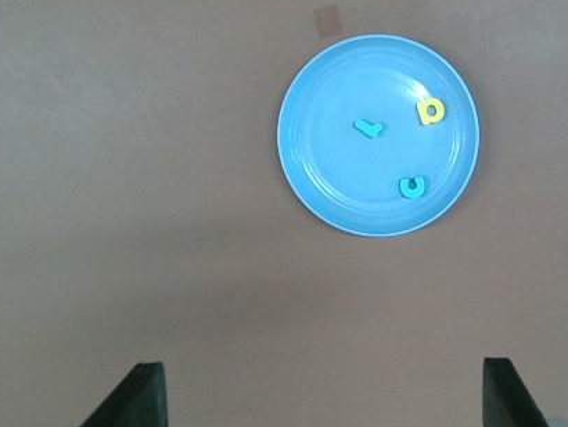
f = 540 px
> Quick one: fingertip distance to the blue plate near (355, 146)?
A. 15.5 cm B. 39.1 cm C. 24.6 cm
B.
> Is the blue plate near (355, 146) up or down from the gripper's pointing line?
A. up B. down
A.
